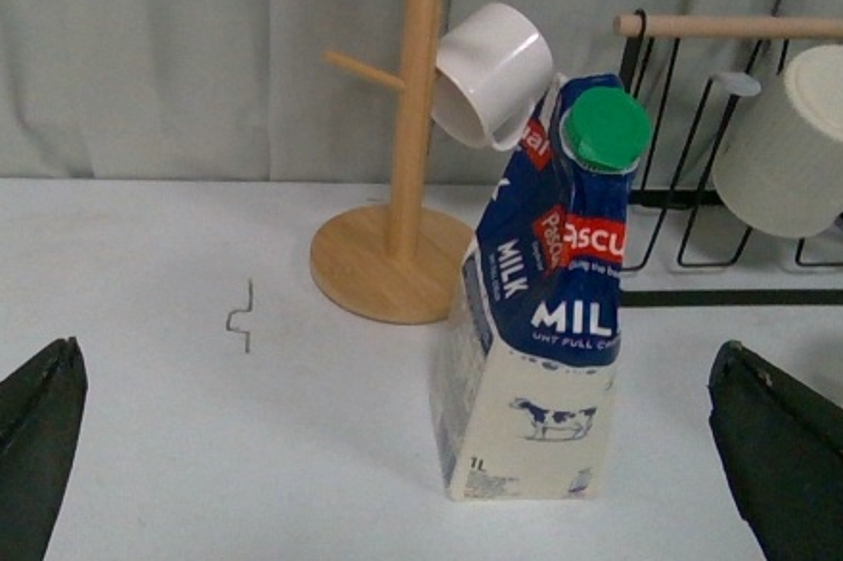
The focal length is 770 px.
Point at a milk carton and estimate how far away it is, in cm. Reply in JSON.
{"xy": [525, 374], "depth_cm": 31.1}
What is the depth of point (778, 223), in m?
0.47
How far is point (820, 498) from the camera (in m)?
0.08
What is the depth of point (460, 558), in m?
0.35
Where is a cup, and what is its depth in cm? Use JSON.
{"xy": [495, 60], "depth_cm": 45.9}
